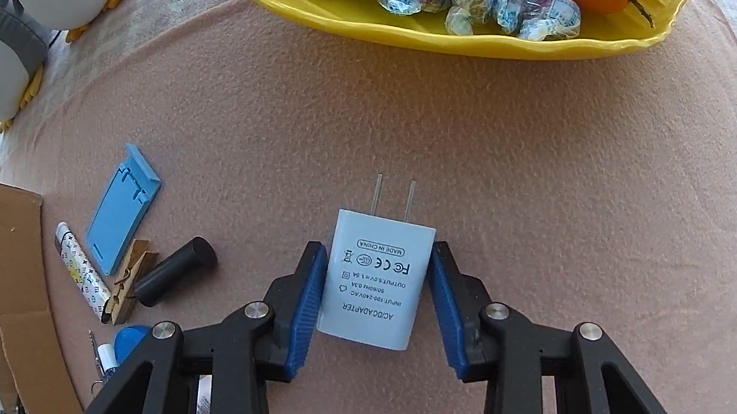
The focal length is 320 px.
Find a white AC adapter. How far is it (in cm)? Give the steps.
Position in the image: (375, 280)
Opposite edges: (331, 249), (426, 270)
Span in the image = √((426 - 331)² + (270 - 249)²) = 97 px
True span ≈ 3.4 cm
Depth = focal length · true span / span in the image = 320 · 3.4 / 97 = 11.2 cm
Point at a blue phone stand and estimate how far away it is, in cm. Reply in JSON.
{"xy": [124, 217], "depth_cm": 13.9}
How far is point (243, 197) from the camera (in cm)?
13.8
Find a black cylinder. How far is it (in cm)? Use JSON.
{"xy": [175, 272], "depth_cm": 12.0}
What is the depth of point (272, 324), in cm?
7.5
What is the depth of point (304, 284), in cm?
9.1
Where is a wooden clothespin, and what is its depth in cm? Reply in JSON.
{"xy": [129, 282], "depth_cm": 12.4}
